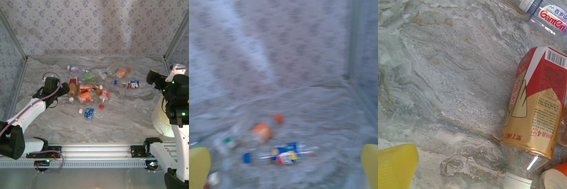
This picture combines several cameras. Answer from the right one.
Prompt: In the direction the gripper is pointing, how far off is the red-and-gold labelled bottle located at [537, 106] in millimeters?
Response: 85

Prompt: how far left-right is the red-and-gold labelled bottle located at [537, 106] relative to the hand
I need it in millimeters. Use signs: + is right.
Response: 52

